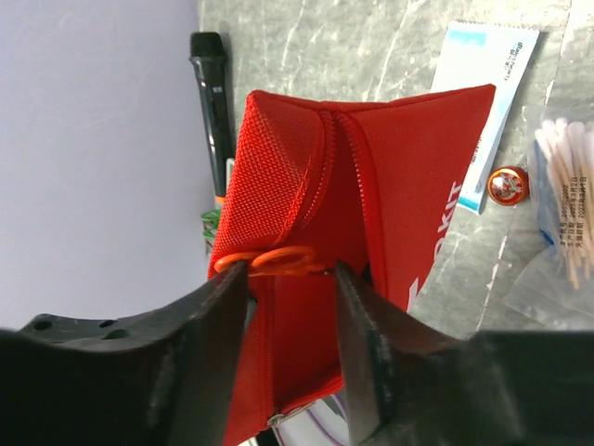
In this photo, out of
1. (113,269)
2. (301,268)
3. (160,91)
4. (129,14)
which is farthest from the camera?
(113,269)

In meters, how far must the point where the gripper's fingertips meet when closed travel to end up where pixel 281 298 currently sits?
0.021

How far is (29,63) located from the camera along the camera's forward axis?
476 millimetres

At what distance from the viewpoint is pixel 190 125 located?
63.5 cm

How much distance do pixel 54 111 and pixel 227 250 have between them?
1.708 feet

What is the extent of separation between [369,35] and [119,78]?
0.415 meters

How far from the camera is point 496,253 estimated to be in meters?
0.262

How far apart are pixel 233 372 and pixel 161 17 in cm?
59.3

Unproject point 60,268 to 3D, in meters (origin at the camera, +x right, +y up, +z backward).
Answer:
(-0.398, -0.077, -0.590)

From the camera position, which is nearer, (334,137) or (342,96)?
(334,137)

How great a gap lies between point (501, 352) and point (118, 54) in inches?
24.87

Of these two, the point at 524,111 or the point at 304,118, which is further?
the point at 524,111

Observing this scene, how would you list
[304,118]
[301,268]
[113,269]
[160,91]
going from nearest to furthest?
[304,118] < [301,268] < [160,91] < [113,269]

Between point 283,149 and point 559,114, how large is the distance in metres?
0.179

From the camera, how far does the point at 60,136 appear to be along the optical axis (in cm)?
52.5

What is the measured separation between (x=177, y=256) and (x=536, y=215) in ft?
2.067

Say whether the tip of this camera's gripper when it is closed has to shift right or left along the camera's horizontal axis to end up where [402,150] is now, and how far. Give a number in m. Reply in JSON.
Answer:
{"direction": "right", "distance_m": 0.045}

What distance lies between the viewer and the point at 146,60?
21.88 inches

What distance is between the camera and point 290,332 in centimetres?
17.3

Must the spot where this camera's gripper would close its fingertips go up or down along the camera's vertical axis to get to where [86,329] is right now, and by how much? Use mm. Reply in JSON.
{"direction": "down", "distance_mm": 36}

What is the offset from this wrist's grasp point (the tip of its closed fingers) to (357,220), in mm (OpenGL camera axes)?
(28, 19, -2)

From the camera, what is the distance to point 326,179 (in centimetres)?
13.3

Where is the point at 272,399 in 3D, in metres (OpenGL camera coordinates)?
(-0.015, -0.087, -0.178)

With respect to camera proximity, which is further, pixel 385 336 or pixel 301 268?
pixel 301 268

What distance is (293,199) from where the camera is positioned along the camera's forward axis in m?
0.131

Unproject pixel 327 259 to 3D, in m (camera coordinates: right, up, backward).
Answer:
(0.010, -0.016, -0.153)

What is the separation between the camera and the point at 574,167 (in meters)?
0.203
